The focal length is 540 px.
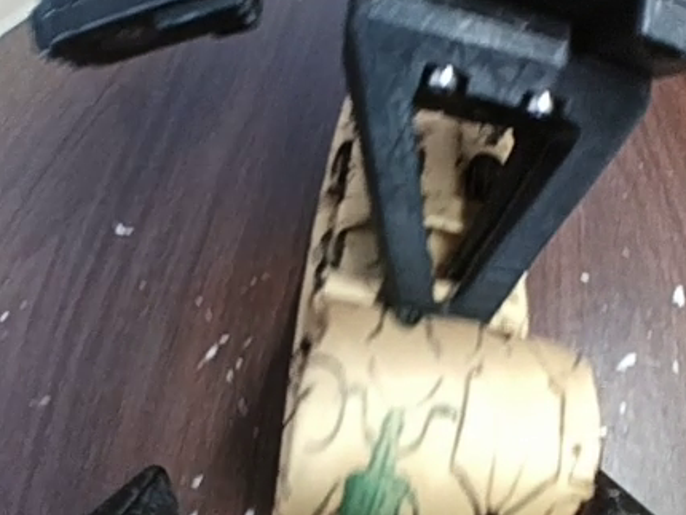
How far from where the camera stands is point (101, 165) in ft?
0.603

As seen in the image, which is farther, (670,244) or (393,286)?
(670,244)

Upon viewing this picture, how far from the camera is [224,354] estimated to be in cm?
14.2

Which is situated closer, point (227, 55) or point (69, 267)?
point (69, 267)

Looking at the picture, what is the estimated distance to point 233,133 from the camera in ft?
0.624

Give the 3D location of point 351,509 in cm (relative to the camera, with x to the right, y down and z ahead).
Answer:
(0.1, 4.1, 8.0)

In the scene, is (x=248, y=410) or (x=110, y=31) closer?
(x=110, y=31)

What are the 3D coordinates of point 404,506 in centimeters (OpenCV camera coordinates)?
(0.9, 4.0, 8.0)

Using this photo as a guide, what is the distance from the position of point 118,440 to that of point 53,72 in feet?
0.598

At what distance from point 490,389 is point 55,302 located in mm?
132

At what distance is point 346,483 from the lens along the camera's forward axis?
0.263 ft

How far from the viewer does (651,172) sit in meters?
0.176

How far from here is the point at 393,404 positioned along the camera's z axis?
83mm

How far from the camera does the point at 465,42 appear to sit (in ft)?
0.308

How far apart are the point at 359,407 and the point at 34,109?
20.7 centimetres

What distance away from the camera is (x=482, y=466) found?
80mm

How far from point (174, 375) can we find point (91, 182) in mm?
84

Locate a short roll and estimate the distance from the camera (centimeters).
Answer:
(442,440), 8.1 centimeters
